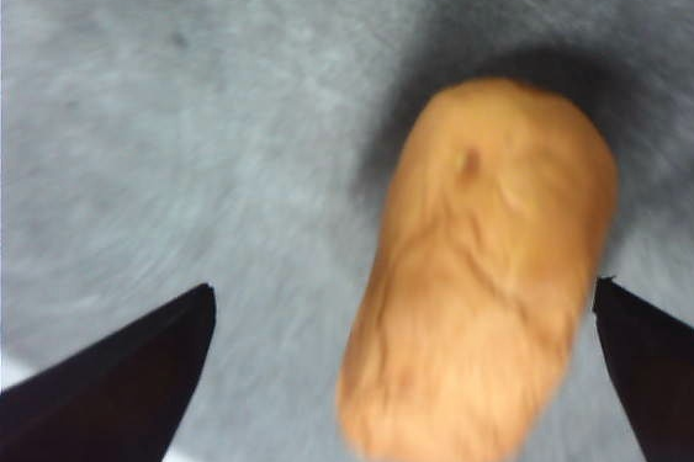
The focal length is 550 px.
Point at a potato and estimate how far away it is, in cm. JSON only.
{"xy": [487, 267], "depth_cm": 10.6}
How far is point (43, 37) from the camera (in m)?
0.177
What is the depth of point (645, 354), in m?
0.100
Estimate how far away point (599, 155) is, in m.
0.115
